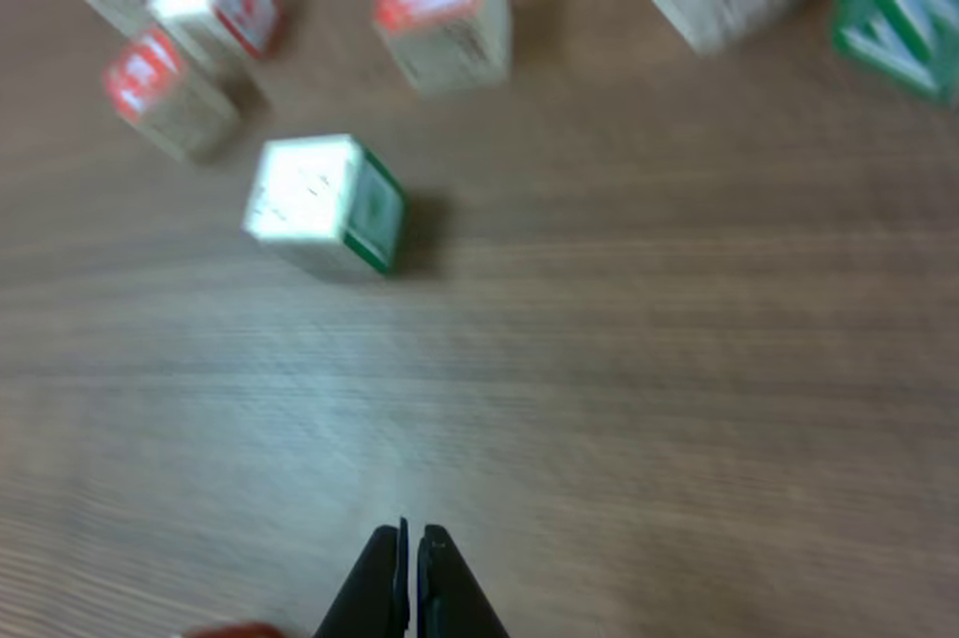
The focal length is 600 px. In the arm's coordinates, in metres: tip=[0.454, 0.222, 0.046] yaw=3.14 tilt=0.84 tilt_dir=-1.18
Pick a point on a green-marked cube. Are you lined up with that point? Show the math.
Green-marked cube: at (325, 219)
Going straight down, the gripper lands at: (506, 550)
Gap right in the image ≈ -0.037 m
Gap up in the image ≈ 0.083 m
Image right, in the arm's axes = (cos(yaw), sin(yaw)) = (cos(3.14), sin(3.14)) = (-1.000, 0.002)
Image up, in the arm's axes = (-sin(yaw), cos(yaw)) = (-0.002, -1.000)
Move = gap right * image right + gap up * image up = -0.037 * (-1.000, 0.002) + 0.083 * (-0.002, -1.000) = (0.037, -0.083) m
Target = tip + move = (0.454, 0.222) + (0.037, -0.083) = (0.491, 0.139) m
Distance to move = sqrt(0.037^2 + (-0.083)^2) = 0.091 m
Lined up (within 0.02 m)? 0.091 >= 0.02, so no
